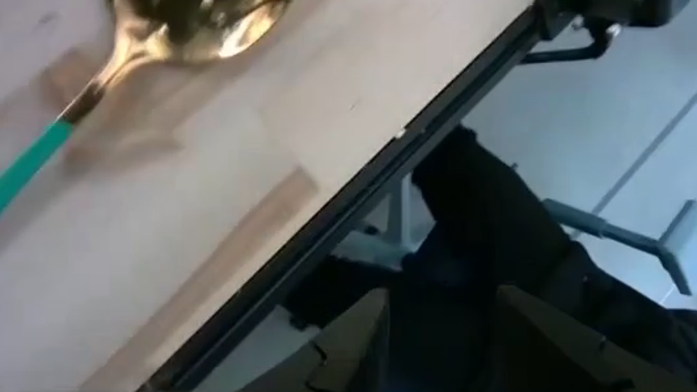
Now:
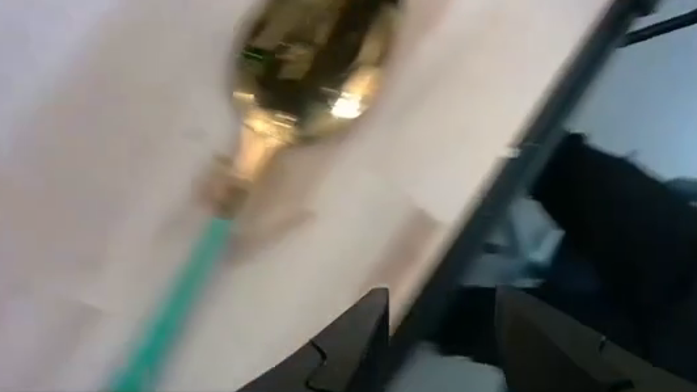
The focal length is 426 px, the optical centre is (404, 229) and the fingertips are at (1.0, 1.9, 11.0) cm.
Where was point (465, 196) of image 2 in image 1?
[351, 166]
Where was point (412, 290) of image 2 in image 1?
[283, 248]
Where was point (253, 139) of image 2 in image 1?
[124, 47]
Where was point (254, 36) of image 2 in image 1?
out of view
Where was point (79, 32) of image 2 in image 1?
out of view
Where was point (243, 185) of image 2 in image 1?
[97, 92]
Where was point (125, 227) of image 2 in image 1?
out of view
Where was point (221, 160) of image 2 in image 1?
[85, 63]
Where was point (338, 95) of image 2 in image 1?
[229, 26]
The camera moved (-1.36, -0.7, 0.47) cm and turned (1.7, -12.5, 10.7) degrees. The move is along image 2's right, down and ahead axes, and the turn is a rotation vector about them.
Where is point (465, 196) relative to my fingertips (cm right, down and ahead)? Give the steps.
In image 1: (351, 166)
Lens distortion: small
Corrected for the turn = (351, 166) rotated by (-1.7, 12.5, -10.7) degrees = (434, 181)
Shift in x = 434 − 465 = -31 px
Pixels from centre = 434 − 404 = 30 px
Depth = (focal length × move right − pixels from centre × move ahead) ÷ shift = (426 × (-1.36) − 30 × 0.47) ÷ (-31) = (-579.36 − 14.1) ÷ (-31) = -593.46 ÷ (-31) = 19.1 cm
Right of the camera = (x − centre x) × depth ÷ focal length = (465 − 404) × 19.1 ÷ 426 = 2.7 cm
Down from the camera = (y − centre y) × depth ÷ focal length = (196 − 229) × 19.1 ÷ 426 = -1.5 cm
From the fingertips = (right, down, depth) − fingertips = (2.7, -1.5, 19.1) − (1.0, 1.9, 11.0) = (1.7, -3.4, 8.1) cm
Between the fingers? no
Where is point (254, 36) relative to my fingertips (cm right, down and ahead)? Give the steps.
In image 1: out of view, so can't triangulate
Depth ≈ 12.8 cm
Right of the camera = (x − centre x) × depth ÷ focal length = (254 − 404) × 12.8 ÷ 426 = -4.5 cm
Down from the camera = (y − centre y) × depth ÷ focal length = (36 − 229) × 12.8 ÷ 426 = -5.8 cm
From the fingertips = (right, down, depth) − fingertips = (-4.5, -5.8, 12.8) − (1.0, 1.9, 11.0) = (-5.5, -7.7, 1.8) cm
Between the fingers? no
